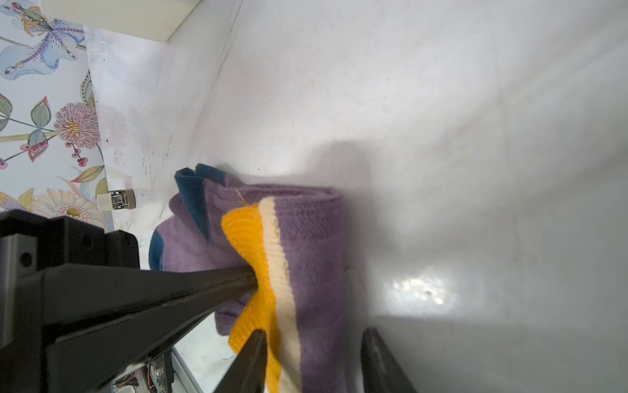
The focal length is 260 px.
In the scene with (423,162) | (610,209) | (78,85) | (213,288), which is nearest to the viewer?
(610,209)

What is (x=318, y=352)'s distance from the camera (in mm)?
85

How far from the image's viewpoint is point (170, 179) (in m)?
0.240

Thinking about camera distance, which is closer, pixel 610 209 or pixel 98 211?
pixel 610 209

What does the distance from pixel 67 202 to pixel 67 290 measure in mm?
654

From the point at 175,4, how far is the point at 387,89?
0.150m

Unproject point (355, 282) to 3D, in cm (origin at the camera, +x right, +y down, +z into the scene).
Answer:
(1.6, 3.1, 9.8)

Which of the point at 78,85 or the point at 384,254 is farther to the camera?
the point at 78,85

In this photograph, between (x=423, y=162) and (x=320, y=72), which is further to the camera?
(x=320, y=72)

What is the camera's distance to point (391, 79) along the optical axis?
7.6cm

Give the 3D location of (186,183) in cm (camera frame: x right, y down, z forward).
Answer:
(-7.9, -0.8, 15.9)

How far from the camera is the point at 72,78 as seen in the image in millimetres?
554

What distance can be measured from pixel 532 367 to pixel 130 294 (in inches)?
5.30

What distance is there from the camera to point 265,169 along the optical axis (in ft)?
0.419

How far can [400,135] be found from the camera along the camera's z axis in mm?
77

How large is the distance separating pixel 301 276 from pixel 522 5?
0.082 m

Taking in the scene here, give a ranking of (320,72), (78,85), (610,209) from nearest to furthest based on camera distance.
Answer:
(610,209), (320,72), (78,85)

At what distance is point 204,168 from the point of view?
161 mm

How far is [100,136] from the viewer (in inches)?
21.07

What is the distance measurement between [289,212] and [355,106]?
0.130 ft

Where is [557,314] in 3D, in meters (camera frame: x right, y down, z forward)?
(0.055, 0.025, 0.058)

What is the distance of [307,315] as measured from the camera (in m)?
0.084
